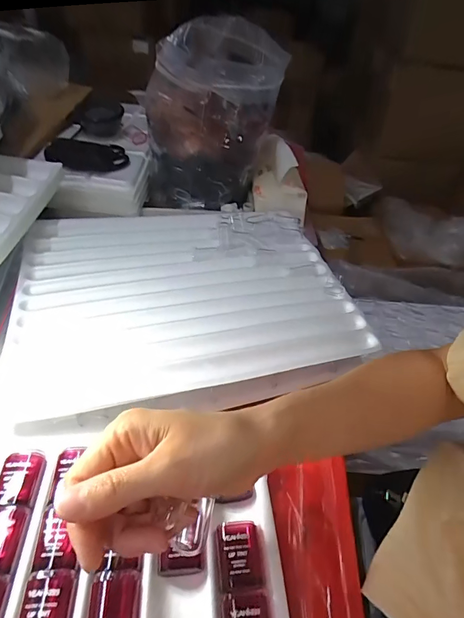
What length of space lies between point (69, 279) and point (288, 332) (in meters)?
0.274

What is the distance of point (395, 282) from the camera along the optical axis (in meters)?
0.871

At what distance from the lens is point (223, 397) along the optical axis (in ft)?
1.376

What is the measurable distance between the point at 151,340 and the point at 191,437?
0.709 ft

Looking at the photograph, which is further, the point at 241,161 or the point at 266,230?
the point at 241,161

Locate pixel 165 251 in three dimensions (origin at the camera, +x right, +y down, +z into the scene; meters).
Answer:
(-0.092, -0.079, 0.530)

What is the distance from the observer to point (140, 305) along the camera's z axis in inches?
17.54

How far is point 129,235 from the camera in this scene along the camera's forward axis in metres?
0.544

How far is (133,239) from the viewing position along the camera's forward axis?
0.541 meters

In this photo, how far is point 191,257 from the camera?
0.518m

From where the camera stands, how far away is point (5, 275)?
486 millimetres

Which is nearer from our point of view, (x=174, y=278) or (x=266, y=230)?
(x=174, y=278)

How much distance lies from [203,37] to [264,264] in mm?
397

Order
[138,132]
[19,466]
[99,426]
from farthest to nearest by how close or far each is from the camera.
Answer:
[138,132] > [99,426] > [19,466]

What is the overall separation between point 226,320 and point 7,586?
0.282 m

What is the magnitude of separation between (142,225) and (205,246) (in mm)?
104

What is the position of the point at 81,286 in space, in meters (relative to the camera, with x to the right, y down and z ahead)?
(-0.181, -0.027, 0.465)

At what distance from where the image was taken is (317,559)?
1.106ft

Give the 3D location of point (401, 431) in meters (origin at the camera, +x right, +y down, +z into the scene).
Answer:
(0.134, 0.097, 0.304)

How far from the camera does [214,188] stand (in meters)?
0.641

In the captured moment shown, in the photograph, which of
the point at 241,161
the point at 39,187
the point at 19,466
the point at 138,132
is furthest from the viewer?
the point at 138,132

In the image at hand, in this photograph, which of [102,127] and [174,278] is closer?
[174,278]

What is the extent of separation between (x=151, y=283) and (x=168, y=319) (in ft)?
0.236
